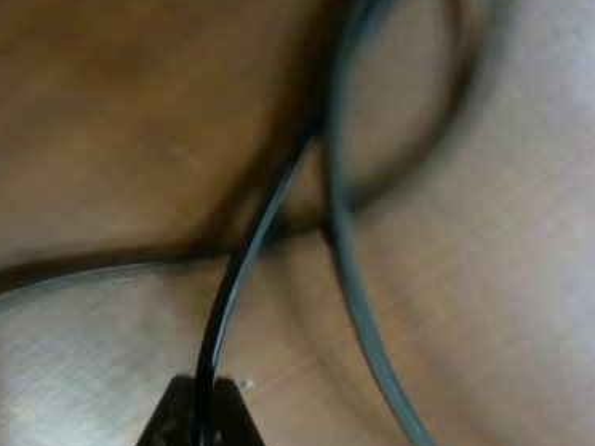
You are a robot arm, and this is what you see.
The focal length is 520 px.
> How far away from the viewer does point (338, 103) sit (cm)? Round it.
9
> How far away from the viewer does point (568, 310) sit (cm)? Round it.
13
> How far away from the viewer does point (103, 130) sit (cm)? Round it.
9
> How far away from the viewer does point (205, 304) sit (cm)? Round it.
11
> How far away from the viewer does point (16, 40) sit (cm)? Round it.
8
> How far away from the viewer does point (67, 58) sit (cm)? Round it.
8
